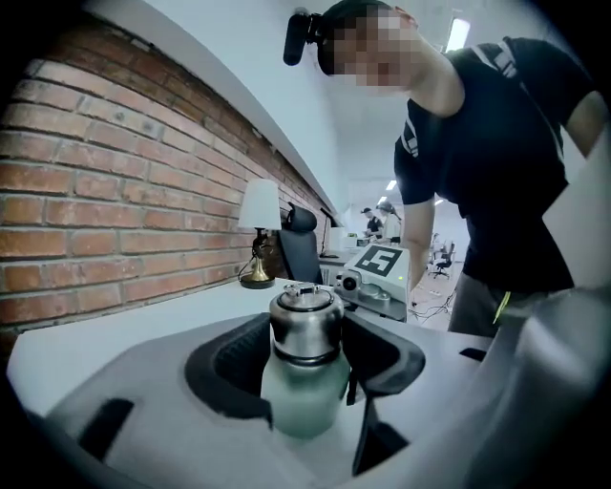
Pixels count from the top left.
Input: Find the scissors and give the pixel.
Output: not in the image
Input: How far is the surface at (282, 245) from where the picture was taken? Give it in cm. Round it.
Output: 73 cm
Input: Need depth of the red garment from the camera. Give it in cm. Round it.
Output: no red garment in view
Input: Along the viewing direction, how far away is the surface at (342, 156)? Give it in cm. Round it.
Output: 244 cm
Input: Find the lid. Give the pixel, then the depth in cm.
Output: (303, 319), 9 cm
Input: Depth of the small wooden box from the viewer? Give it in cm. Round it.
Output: not in this picture
